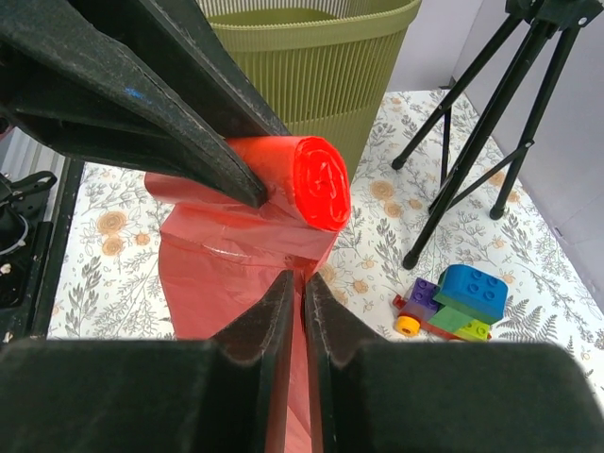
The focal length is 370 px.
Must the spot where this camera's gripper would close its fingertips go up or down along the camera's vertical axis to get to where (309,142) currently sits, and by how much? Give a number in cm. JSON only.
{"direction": "up", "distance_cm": 4.3}

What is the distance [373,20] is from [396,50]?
6.2cm

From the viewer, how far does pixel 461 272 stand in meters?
0.37

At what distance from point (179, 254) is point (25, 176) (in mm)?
504

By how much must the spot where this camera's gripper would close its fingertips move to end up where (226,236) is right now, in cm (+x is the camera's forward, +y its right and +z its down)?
(0.1, -3.0, -1.7)

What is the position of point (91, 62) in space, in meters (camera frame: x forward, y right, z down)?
(0.086, -0.050, -0.039)

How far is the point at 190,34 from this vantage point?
0.10 metres

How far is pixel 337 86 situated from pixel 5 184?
388 mm

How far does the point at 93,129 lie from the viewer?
12.9 centimetres

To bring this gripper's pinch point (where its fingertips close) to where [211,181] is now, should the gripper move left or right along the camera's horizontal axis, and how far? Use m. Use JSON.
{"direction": "left", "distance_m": 0.029}

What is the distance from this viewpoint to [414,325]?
17.40 inches

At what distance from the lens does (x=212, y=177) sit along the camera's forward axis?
0.394ft

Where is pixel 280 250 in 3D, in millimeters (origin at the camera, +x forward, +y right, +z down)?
(137, -8, 7)

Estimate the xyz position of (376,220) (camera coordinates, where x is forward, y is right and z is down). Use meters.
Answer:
(0.553, 0.110, -0.015)

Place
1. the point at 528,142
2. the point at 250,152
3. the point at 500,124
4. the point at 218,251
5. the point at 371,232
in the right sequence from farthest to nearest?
1. the point at 500,124
2. the point at 371,232
3. the point at 528,142
4. the point at 218,251
5. the point at 250,152

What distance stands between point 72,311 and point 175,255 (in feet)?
1.20

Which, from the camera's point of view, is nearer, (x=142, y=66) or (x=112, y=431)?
(x=112, y=431)

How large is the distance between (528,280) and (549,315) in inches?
2.03

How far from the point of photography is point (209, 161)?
110 millimetres

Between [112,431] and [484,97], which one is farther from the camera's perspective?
[484,97]

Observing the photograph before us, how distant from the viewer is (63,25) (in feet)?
0.27

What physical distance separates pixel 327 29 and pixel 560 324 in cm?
46.4

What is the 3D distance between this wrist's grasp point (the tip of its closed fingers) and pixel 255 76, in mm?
219

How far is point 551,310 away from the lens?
488mm

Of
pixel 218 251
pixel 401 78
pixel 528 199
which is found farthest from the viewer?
pixel 401 78

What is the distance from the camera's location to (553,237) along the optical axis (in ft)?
1.83

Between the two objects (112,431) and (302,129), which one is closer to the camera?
(112,431)
